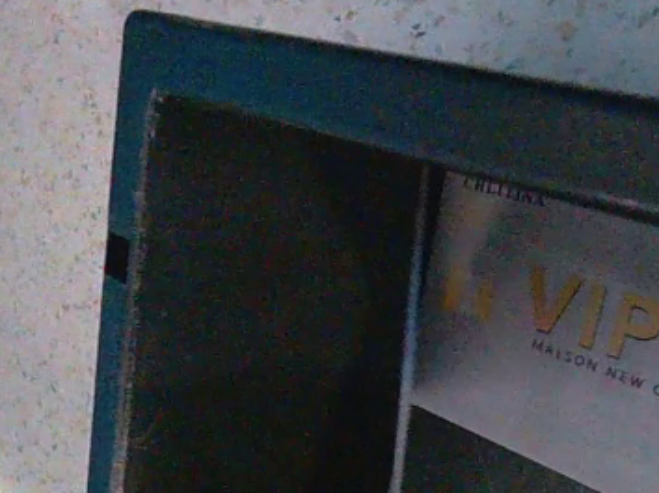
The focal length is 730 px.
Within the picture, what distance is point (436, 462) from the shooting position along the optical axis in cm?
15.8

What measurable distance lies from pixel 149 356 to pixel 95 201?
17.0 centimetres

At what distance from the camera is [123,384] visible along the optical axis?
115 millimetres

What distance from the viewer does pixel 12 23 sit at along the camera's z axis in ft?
1.018

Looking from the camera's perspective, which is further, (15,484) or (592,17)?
(15,484)

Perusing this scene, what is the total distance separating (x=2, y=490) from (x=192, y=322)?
0.951 ft

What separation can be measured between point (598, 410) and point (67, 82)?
0.753 ft

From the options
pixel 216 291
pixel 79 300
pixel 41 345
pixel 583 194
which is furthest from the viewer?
pixel 41 345

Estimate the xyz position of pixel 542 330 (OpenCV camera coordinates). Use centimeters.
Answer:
(4.0, 1.6, 13.5)

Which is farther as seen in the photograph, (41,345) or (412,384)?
(41,345)

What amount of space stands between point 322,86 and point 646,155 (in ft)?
0.122

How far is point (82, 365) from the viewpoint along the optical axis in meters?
0.287

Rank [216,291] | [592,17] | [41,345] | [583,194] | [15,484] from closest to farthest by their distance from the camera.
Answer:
[583,194] < [216,291] < [592,17] < [41,345] < [15,484]

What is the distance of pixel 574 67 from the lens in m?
0.144

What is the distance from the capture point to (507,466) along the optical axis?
0.145 m

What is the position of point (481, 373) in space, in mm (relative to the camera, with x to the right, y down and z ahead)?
(31, 26, 146)

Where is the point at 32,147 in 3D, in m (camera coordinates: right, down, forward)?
(-0.119, -0.039, 0.305)

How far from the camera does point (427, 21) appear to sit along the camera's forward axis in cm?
16.8

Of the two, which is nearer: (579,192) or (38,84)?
(579,192)

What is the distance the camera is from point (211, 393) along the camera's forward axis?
0.416ft

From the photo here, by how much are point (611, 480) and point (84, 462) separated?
22.7 centimetres

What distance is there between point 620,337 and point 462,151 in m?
0.072

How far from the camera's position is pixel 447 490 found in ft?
0.517
